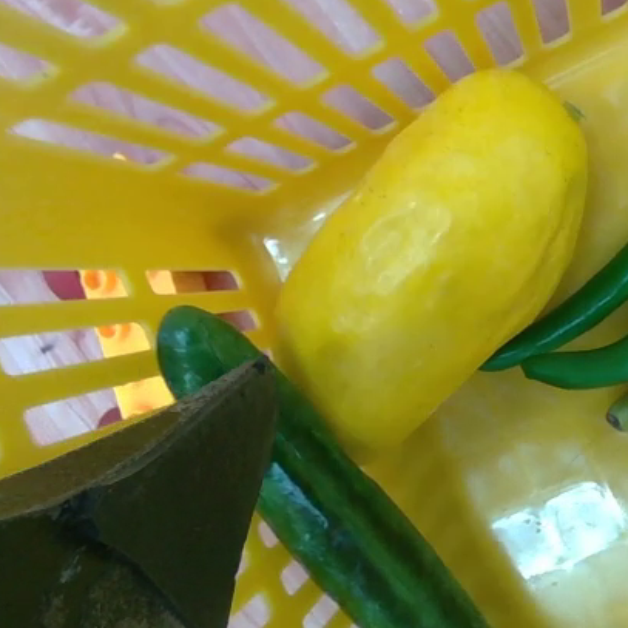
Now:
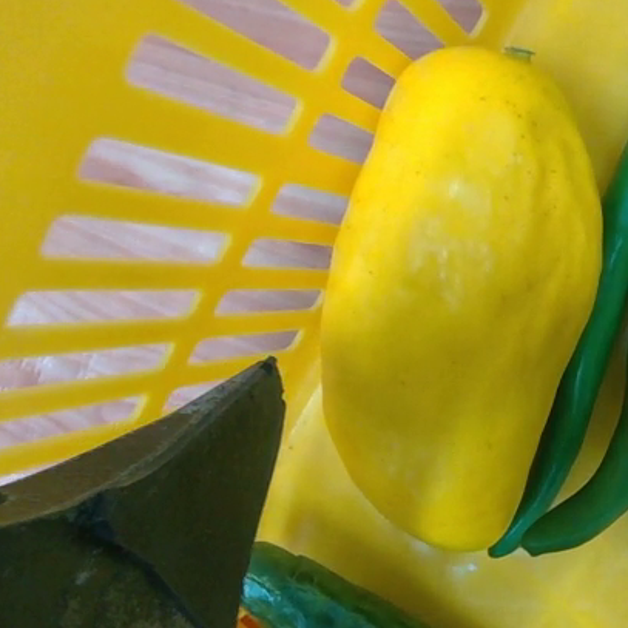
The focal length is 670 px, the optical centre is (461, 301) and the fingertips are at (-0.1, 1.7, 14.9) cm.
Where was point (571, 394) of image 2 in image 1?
[613, 284]
